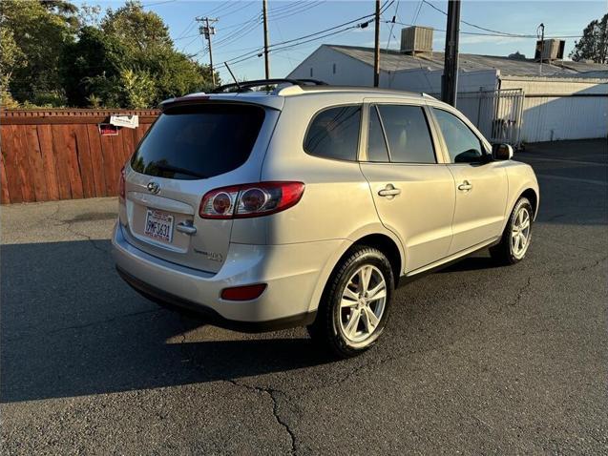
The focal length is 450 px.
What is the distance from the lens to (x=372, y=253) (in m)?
3.15

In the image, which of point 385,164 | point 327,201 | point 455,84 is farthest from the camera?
point 455,84

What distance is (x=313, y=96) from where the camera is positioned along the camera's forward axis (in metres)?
2.98

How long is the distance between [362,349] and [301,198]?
1.28 m

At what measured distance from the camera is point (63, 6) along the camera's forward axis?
175 ft

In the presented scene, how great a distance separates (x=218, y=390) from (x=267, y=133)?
5.40ft

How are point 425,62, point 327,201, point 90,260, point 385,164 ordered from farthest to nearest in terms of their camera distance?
point 425,62 → point 90,260 → point 385,164 → point 327,201

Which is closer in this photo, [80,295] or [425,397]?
[425,397]

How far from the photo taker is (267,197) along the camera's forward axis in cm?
255

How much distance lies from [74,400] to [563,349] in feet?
11.2

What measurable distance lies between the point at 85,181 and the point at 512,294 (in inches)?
312

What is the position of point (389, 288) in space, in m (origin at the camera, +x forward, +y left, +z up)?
(3.37, -0.64, -0.45)

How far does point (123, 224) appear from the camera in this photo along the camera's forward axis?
3.41 metres

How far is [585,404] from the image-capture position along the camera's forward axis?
2.74 metres

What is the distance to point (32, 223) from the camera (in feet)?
22.9

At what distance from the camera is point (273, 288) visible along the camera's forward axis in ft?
8.53

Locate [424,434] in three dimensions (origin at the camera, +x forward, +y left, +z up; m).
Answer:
(2.48, -0.66, -1.14)

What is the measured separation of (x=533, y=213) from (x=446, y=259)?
2.06m

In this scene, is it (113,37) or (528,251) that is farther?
(113,37)

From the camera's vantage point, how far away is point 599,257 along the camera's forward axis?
549cm

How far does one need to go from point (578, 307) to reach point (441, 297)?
1202 millimetres

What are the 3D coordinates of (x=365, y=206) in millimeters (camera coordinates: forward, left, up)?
(3014, -410, 144)
